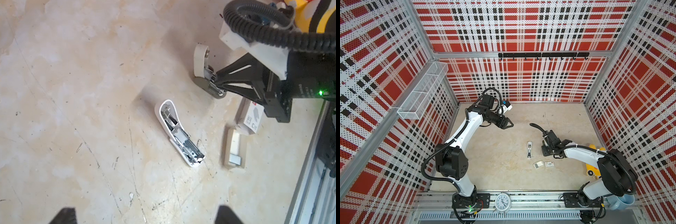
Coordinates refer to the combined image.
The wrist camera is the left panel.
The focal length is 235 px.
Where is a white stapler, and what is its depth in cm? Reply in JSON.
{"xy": [180, 134], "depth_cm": 34.3}
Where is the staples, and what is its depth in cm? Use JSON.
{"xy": [236, 159], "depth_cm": 38.0}
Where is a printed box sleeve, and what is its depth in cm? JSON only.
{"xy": [250, 118], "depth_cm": 39.9}
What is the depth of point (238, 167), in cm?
37.8
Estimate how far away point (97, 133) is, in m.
0.31
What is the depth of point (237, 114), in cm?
41.1
